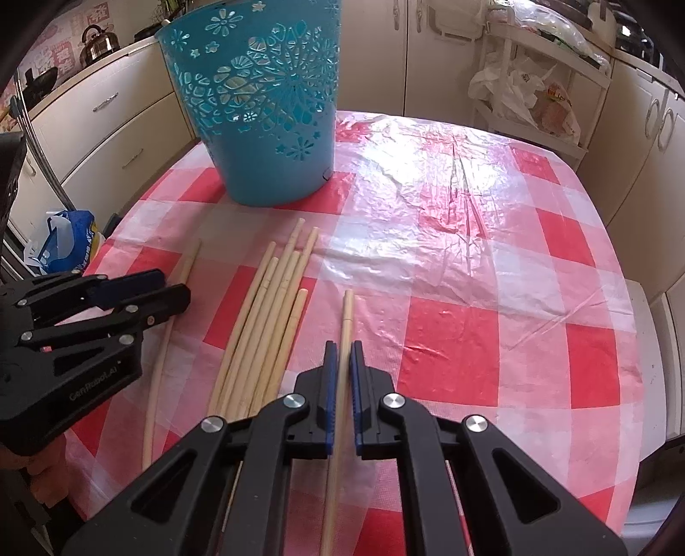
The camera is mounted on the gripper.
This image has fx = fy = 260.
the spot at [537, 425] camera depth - 10 cm
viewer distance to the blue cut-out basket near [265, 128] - 14 cm
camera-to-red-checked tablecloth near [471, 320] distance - 14 cm
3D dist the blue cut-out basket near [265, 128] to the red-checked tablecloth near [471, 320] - 17 cm
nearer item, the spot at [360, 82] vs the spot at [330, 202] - the spot at [330, 202]
